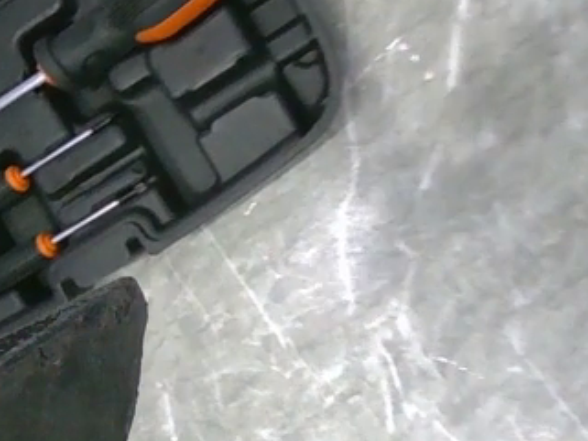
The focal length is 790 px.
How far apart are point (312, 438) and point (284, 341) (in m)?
0.045

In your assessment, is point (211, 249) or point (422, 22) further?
point (211, 249)

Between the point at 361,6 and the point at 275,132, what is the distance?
66 millimetres

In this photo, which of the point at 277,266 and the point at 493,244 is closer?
the point at 493,244

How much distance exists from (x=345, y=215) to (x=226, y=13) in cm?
9.5

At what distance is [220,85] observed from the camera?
1.068ft

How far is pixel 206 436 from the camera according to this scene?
366mm

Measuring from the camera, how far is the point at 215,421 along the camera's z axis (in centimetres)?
36.4

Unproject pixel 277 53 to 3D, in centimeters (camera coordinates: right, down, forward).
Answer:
(-0.6, -6.8, 32.4)

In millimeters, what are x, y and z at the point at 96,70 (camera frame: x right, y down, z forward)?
(-78, -60, 331)

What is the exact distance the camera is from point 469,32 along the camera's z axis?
31.8cm

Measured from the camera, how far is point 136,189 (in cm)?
33.6

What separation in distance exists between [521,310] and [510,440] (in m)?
0.057

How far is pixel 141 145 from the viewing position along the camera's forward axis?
0.338m

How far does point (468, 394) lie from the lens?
335 mm

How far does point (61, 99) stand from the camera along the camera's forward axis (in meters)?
0.342

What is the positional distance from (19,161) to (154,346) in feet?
0.322

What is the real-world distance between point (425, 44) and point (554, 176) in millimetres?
76

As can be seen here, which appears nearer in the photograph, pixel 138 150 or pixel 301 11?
pixel 301 11

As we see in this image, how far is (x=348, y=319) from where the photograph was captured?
0.344 m

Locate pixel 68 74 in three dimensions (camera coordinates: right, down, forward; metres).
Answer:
(-0.088, -0.059, 0.330)
